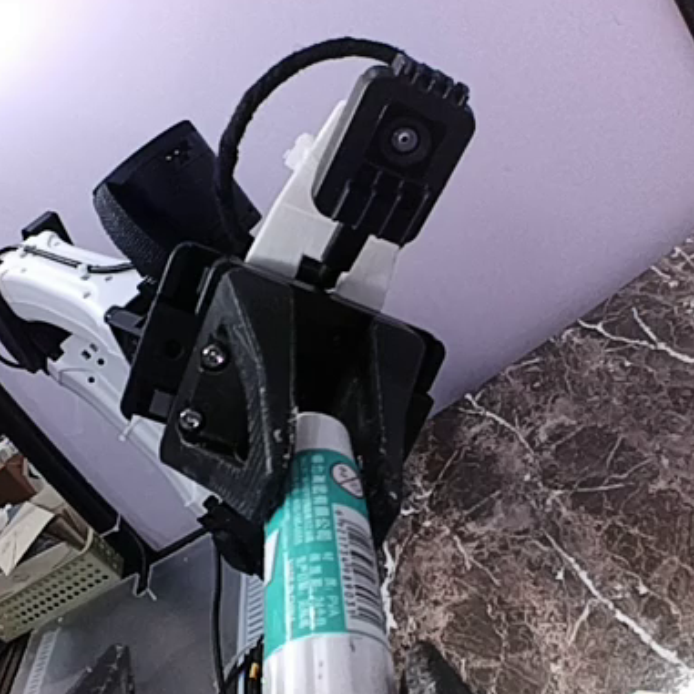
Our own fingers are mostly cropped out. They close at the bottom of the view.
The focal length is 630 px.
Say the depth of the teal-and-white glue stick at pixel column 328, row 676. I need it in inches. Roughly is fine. about 4 inches
